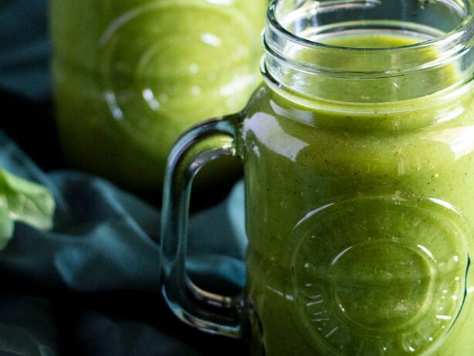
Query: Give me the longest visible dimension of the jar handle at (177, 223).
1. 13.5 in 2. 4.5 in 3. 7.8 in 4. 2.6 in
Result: 4
